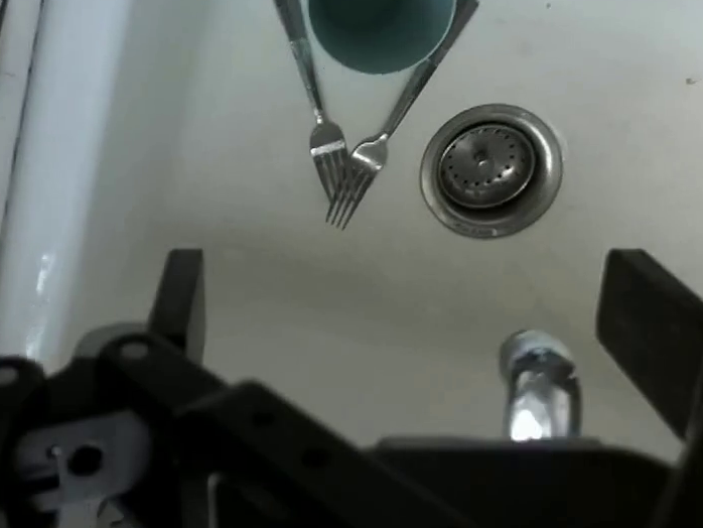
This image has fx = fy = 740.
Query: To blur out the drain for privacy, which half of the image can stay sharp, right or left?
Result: left
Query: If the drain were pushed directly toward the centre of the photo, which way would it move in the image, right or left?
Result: left
